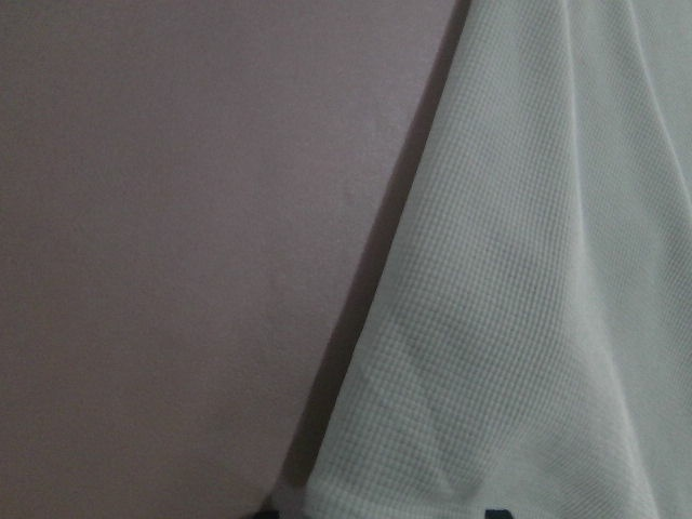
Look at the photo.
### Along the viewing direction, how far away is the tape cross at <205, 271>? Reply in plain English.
I can't find the tape cross in this picture.

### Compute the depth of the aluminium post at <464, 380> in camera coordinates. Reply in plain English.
I can't see the aluminium post here.

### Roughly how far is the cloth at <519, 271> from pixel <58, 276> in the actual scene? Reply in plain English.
distance from the cloth at <519, 271> to pixel <58, 276> is roughly 13.8 centimetres

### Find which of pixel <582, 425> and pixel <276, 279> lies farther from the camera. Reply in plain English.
Of the two, pixel <582, 425> and pixel <276, 279>, the farther is pixel <582, 425>.

